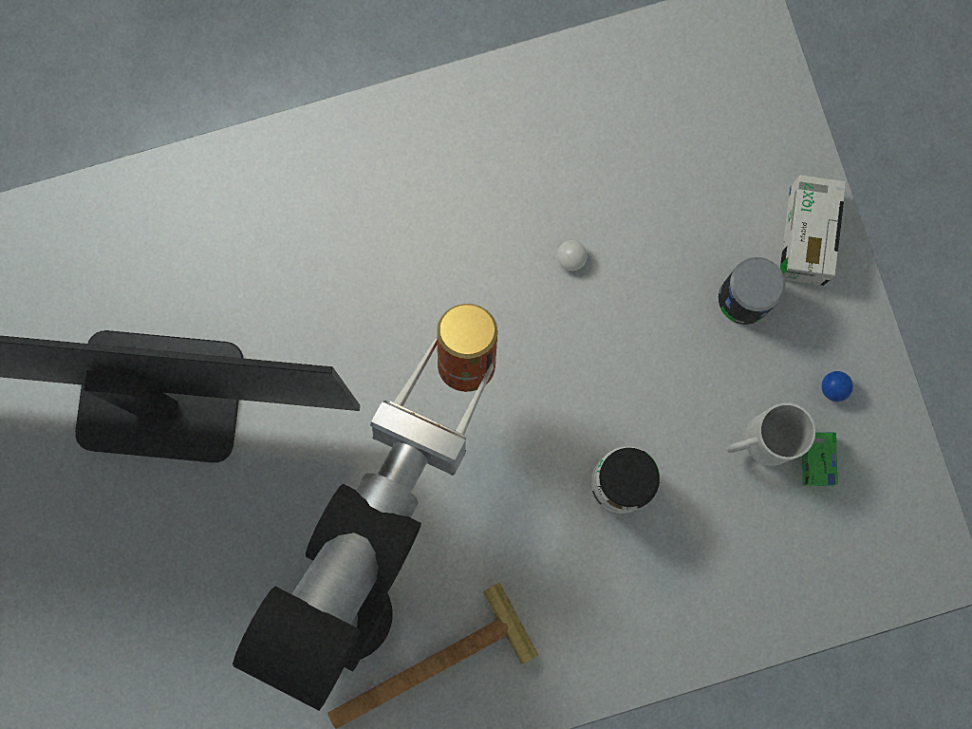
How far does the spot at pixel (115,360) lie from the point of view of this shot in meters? 1.66
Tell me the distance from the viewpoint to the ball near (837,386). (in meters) 2.01
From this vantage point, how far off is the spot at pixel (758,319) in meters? 2.04
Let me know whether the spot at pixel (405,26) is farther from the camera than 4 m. No.
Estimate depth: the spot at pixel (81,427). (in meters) 2.03
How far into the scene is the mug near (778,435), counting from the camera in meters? 2.04
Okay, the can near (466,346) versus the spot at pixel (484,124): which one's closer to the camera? can near (466,346)
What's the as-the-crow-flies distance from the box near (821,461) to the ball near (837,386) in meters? 0.11
